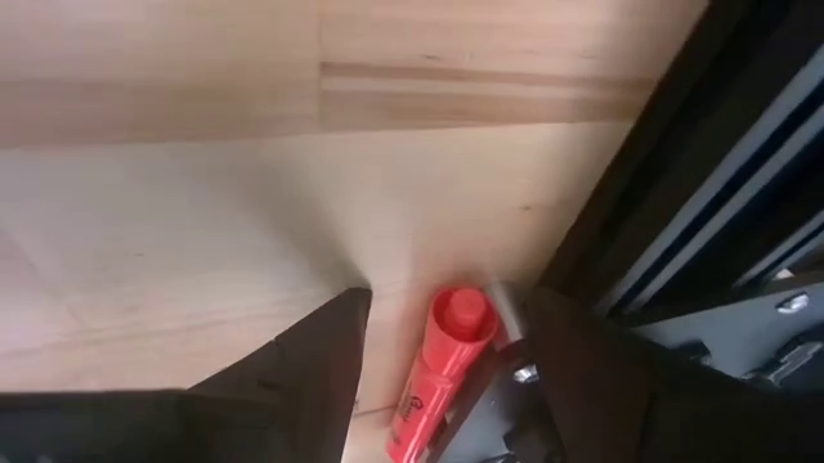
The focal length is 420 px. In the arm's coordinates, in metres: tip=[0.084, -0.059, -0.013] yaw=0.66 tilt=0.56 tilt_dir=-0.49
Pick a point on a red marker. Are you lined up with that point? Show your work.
Red marker: pixel (446, 354)
Spot straight below the gripper: (444, 293)
Gap right in the image ≈ -0.002 m
Gap up in the image ≈ -0.015 m
Image right, in the arm's axes = (cos(yaw), sin(yaw)) = (cos(0.66), sin(0.66)) = (0.790, 0.613)
Image up, in the arm's axes = (-sin(yaw), cos(yaw)) = (-0.613, 0.790)
Move = gap right × image right + gap up × image up = -0.002 × (0.790, 0.613) + (-0.015) × (-0.613, 0.790) = (0.008, -0.013) m
Goal = tip + move = (0.084, -0.059) + (0.008, -0.013) = (0.092, -0.072) m
Length of the move = √(0.008² + (-0.013)²) = 0.015 m
Lined up (within 0.02 m)? 0.015 < 0.02, so yes
